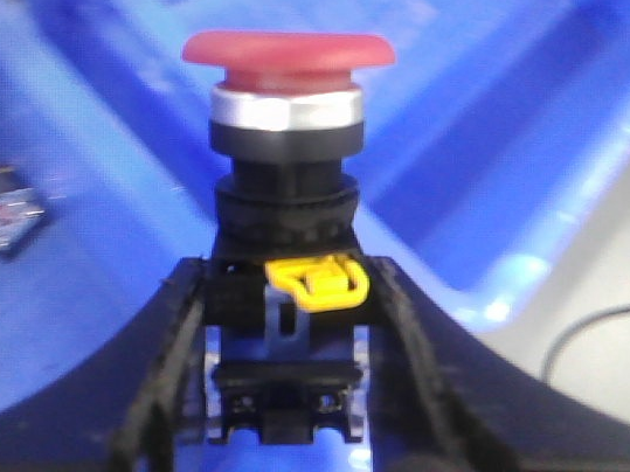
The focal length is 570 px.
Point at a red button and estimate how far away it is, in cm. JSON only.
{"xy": [288, 50], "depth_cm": 9.5}
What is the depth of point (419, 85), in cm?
48.8
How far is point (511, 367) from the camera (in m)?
0.074
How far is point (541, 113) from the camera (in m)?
0.502
